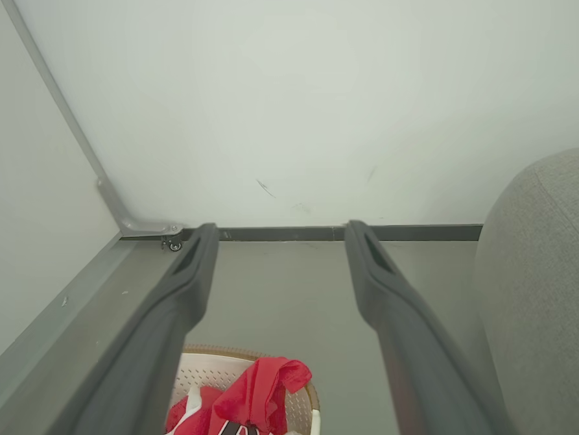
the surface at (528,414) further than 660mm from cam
no
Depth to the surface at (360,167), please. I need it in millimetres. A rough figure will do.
753
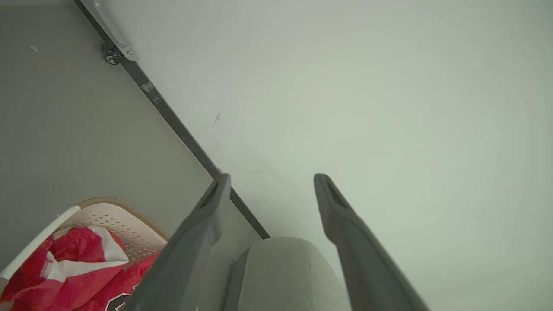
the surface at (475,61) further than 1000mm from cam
no
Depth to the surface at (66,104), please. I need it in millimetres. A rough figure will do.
484
